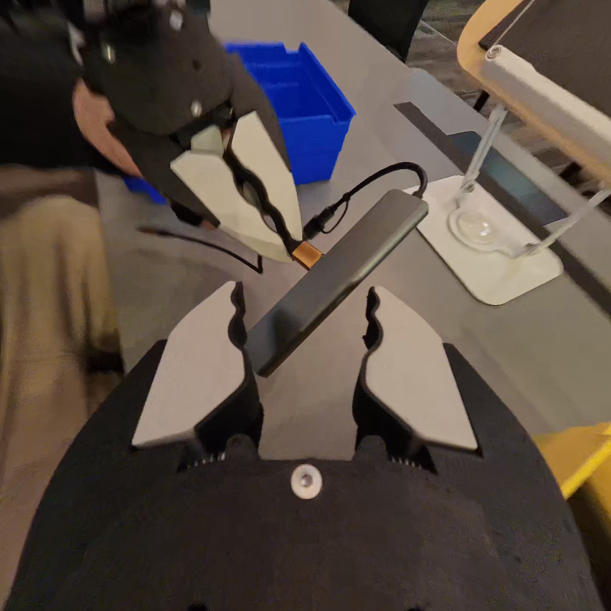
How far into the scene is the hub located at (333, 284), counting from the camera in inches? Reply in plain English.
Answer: Depth: 5.8 inches.
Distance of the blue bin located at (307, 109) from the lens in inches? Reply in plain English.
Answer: Somewhere near 17.3 inches.
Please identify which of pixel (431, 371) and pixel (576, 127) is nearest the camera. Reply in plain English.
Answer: Should be pixel (431, 371).
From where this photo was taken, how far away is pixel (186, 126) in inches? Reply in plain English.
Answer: Looks like 5.8 inches.
